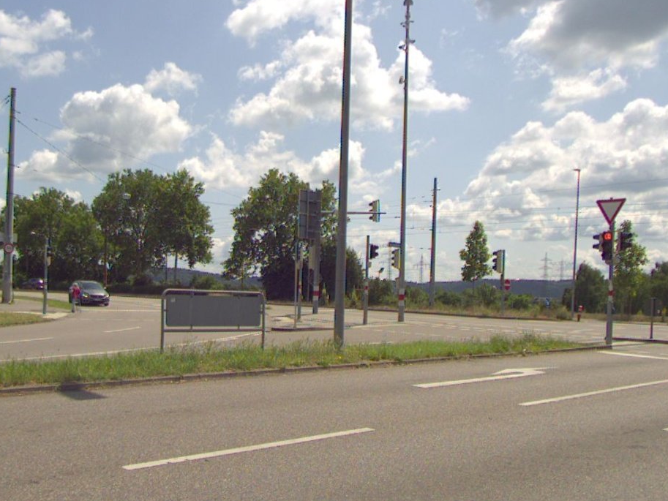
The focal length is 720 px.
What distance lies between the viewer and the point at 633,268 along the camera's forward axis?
64.9 metres

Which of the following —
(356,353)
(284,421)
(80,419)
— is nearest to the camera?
(80,419)

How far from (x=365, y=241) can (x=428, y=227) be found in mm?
42959

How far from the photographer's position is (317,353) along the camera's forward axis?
489 inches

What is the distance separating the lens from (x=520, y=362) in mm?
14217

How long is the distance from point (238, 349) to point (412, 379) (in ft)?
8.92

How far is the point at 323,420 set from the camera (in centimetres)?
764

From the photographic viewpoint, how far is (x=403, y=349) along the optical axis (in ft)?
46.2

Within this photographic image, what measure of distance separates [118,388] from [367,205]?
110ft

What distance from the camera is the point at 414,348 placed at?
47.2 ft

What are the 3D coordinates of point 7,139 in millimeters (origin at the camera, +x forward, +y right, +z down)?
(39208, -18506, -6151)

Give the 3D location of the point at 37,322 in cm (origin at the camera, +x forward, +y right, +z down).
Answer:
(2481, -1073, 248)

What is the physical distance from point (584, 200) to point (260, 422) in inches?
707

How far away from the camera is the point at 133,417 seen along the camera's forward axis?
22.9 ft

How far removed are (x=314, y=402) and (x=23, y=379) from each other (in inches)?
141

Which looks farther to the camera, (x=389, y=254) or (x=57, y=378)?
(x=389, y=254)

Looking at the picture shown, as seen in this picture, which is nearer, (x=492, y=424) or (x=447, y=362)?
(x=492, y=424)

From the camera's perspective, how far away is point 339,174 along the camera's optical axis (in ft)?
45.7

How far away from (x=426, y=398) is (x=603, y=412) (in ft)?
6.75

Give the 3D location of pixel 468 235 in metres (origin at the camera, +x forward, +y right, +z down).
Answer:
(70.95, 12.38, -1.30)

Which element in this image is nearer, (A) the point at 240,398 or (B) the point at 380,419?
(B) the point at 380,419

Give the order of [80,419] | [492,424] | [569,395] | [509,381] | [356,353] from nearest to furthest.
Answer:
[80,419]
[492,424]
[569,395]
[509,381]
[356,353]

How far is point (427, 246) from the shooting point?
238ft
